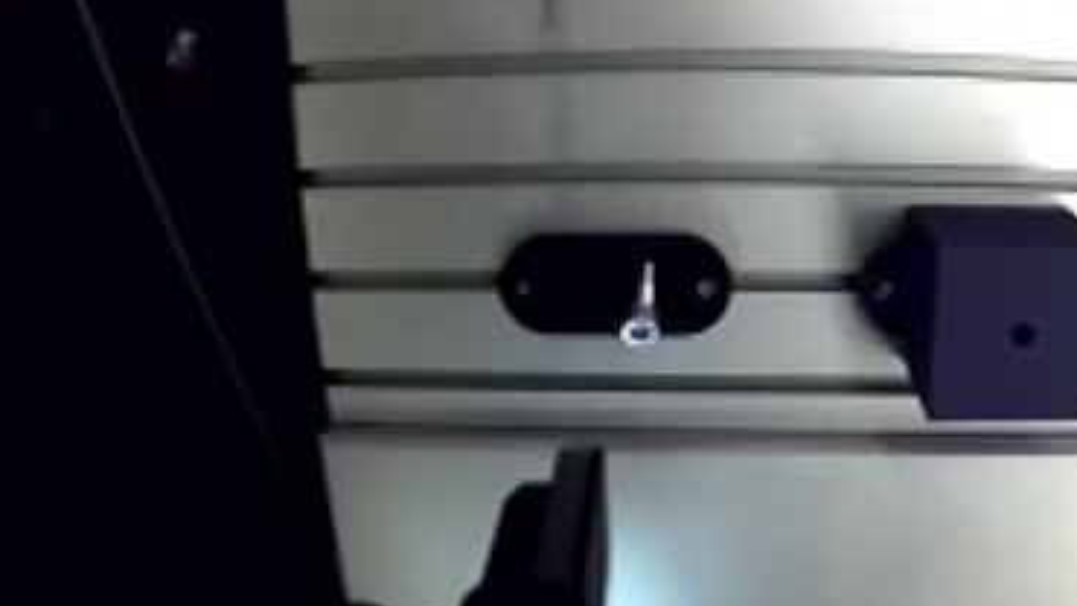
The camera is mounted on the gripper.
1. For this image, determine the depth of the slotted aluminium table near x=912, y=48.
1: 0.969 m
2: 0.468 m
2
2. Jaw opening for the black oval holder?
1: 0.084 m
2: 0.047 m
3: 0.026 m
2
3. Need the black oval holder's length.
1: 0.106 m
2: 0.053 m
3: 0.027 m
1
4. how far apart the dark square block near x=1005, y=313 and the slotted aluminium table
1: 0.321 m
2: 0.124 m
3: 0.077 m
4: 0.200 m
2
